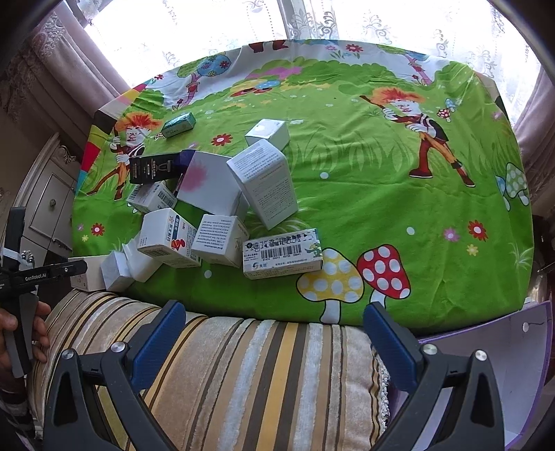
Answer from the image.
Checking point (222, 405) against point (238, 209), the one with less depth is point (222, 405).
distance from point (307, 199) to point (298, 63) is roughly 42 cm
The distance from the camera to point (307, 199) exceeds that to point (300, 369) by 11 cm.
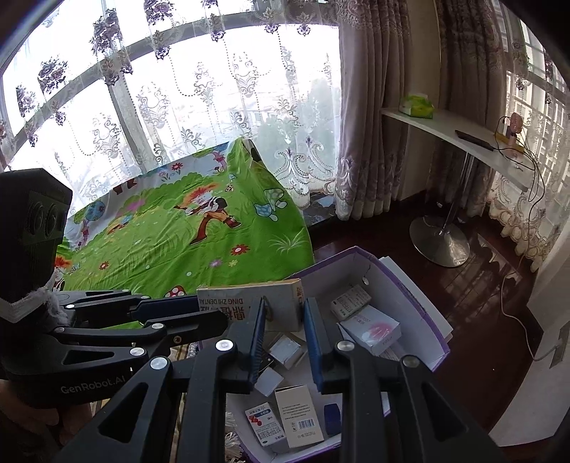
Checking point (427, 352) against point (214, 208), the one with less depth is point (427, 352).
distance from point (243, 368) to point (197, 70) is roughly 88 cm
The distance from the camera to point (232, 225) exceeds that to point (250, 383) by 40 cm.
